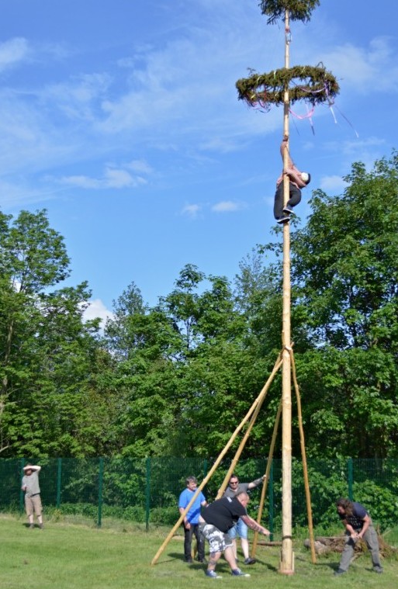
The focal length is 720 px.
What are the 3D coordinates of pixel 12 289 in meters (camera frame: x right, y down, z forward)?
(-8.98, -0.22, 34.77)

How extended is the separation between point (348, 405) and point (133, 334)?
1849 cm

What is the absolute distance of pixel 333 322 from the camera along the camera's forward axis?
68.7 ft

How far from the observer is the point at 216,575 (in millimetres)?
12523

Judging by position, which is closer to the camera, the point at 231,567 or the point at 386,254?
the point at 231,567

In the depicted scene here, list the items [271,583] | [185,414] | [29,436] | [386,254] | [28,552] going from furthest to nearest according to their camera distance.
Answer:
[29,436] > [185,414] > [386,254] > [28,552] > [271,583]

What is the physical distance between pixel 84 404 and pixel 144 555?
846 inches

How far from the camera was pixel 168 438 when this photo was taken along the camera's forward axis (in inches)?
1077

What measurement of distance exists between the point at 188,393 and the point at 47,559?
1544 centimetres

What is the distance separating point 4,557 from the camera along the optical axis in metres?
15.0

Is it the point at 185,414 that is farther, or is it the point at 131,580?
the point at 185,414

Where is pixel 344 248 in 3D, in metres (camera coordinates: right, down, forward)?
(4.11, -1.30, 20.32)

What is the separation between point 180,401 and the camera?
101 feet

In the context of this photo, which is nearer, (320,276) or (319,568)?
(319,568)

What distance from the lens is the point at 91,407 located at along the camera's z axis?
36242mm

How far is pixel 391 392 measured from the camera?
19673 mm

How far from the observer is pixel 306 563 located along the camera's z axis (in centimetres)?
1432

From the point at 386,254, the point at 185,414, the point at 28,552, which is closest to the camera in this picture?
the point at 28,552

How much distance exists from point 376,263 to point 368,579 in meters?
9.47

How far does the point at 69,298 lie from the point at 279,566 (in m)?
25.1

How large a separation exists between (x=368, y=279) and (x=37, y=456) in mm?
19552

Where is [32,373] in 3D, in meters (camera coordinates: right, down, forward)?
(-7.95, 3.77, 34.53)

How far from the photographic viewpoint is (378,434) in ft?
65.8
